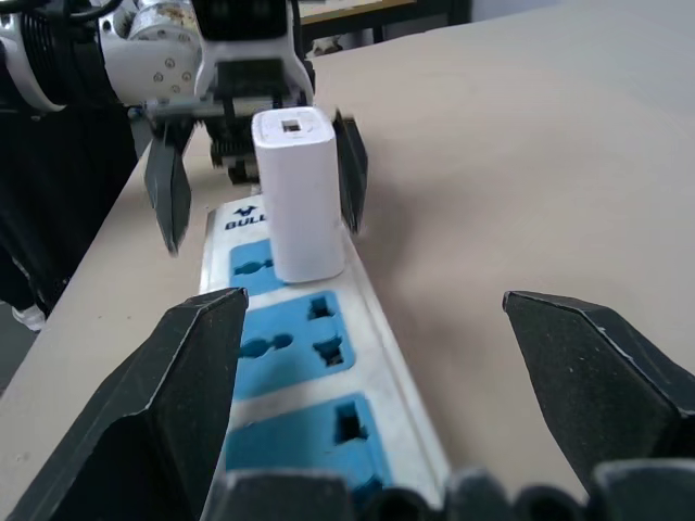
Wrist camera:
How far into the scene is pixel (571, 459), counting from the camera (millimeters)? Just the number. 80
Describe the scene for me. A white power strip with blue socket panels lies on a beige tabletop, with a white charger standing on it. A robot arm with dark gripper fingers is just behind the charger, and another pair of dark gripper fingers frames the bottom of the view. Dark fabric and part of another table show in the background.
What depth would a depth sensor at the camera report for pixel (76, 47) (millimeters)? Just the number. 252
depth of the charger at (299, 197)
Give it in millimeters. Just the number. 133
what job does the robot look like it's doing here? It seems to be plugging a charger into a power strip or unplugging it.
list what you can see A power strip, a white charger, a robot arm, dark gripper fingers, a beige tabletop, and some dark fabric in the background.
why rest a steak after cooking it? So it holds onto more of its juices.
